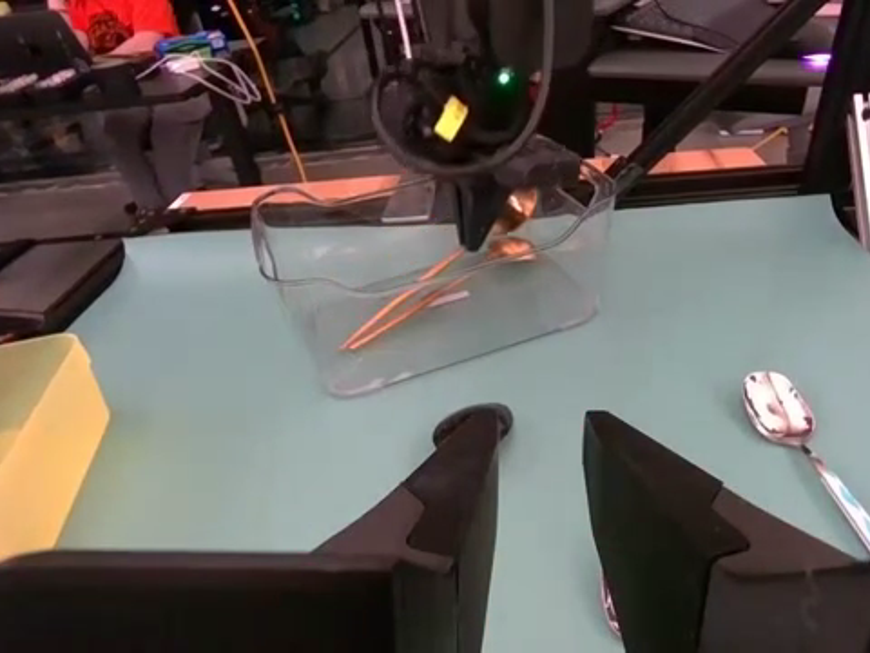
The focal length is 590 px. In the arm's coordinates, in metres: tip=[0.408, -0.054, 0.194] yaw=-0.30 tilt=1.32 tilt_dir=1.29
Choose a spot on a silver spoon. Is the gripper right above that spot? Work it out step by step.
Silver spoon: at (774, 405)
Going straight down, the gripper lands: below the picture
Offset right in the picture ≈ 0.154 m
Offset up in the picture ≈ 0.194 m
Picture right, in the arm's axes = (cos(yaw), sin(yaw)) = (cos(-0.30), sin(-0.30)) = (0.955, -0.296)
Picture up, in the arm's axes = (-sin(yaw), cos(yaw)) = (0.296, 0.955)
Move = offset right × picture right + offset up × picture up = 0.154 × (0.955, -0.296) + 0.194 × (0.296, 0.955) = (0.204, 0.140) m
New position = tip + move = (0.408, -0.054) + (0.204, 0.140) = (0.612, 0.086) m
Length of the move = √(0.204² + 0.140²) = 0.247 m
Lined up (within 0.02 m)? 0.247 ≥ 0.02, so no
